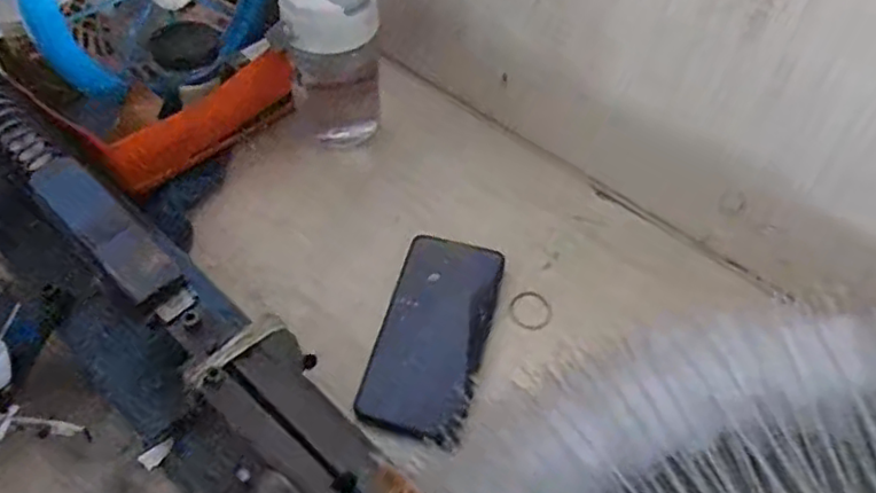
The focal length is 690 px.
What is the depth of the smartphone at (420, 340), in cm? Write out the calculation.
Edges: (464, 242), (399, 435)
Real size across the line of sight ≈ 15.2 cm
Apparent size = sqrt((464 - 399)^2 + (435 - 242)^2) = 204 px
Distance = focal length * real size / apparent size = 690 * 15.2 / 204 = 51.4 cm
